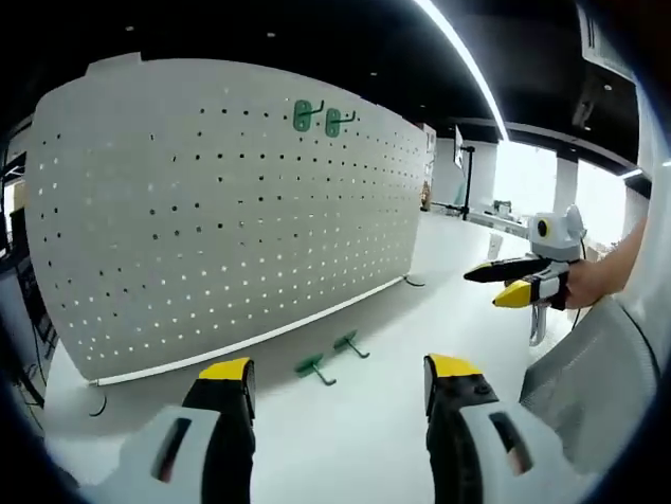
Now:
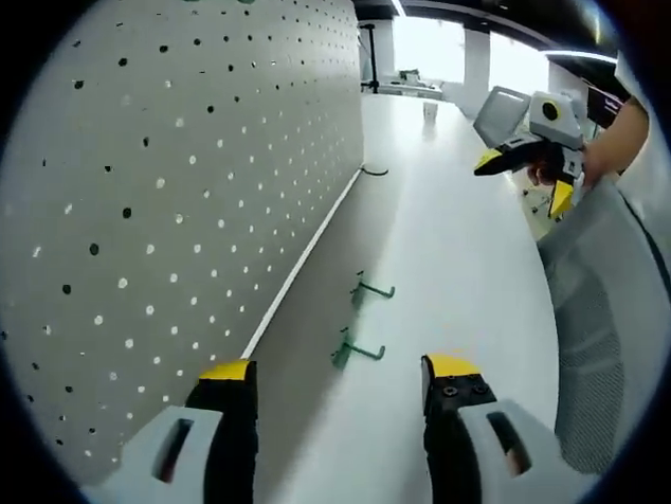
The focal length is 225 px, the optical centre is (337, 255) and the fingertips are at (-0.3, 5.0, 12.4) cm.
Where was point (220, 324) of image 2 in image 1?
[229, 313]
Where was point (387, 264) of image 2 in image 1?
[376, 339]
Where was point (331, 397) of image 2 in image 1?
[281, 391]
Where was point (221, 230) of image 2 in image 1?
[258, 264]
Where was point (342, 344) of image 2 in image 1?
[310, 364]
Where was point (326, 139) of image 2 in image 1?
[372, 241]
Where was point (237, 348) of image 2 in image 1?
[230, 336]
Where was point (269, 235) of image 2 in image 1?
[289, 286]
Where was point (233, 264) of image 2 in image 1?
[257, 286]
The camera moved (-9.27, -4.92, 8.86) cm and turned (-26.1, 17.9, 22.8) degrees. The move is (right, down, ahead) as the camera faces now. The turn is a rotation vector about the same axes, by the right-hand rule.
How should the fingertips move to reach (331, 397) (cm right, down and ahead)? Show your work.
In image 1: (281, 391)
Lens distortion: large, but it mostly cancels out here
With the camera's turn undone = (281, 391) rotated by (26.1, -17.9, -22.8) degrees = (252, 305)
Disparity in y = 305 − 397 = -92 px
Pixels from centre = 305 − 255 = 50 px
Depth = (focal length × move down − pixels from centre × move ahead) ÷ disparity = (225 × (-4.92) − 50 × 8.86) ÷ (-92) = (-1107 − 443) ÷ (-92) = -1550 ÷ (-92) = 16.8 cm
Right of the camera ≈ -0.5 cm
Down from the camera ≈ 12.4 cm
Offset = (right, down, depth) − fingertips = (-0.5, 12.4, 16.8) − (-0.3, 5.0, 12.4) = (-0.2, 7.4, 4.4) cm
Between the fingers? no
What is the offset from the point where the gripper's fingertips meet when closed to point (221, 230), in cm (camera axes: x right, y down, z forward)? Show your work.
In image 1: (258, 264)
Lens distortion: too large to triangulate
Estimated depth ≈ 14.5 cm
Right of the camera ≈ -8.3 cm
Down from the camera ≈ -1.8 cm
Offset = (right, down, depth) − fingertips = (-8.3, -1.8, 14.5) − (-0.3, 5.0, 12.4) = (-8.0, -6.8, 2.1) cm
Between the fingers? no
